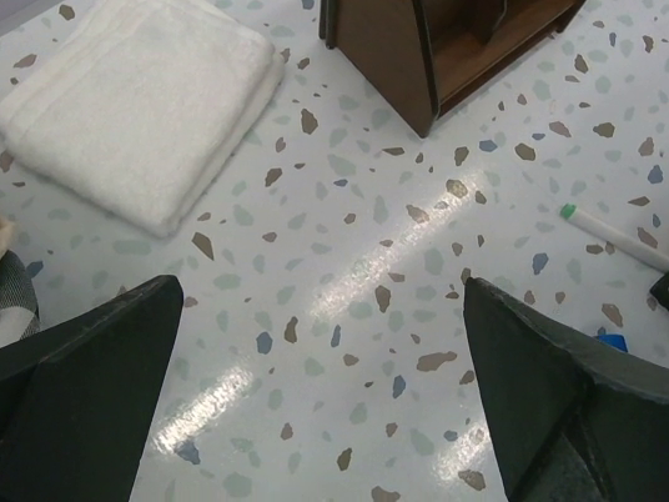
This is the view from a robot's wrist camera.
Which side of the image centre has room free of the soft folded white towel near [140, 109], left or right?
right
Would pulling the soft folded white towel near [140, 109] to the right bring it closer to the centre of the photo?
yes
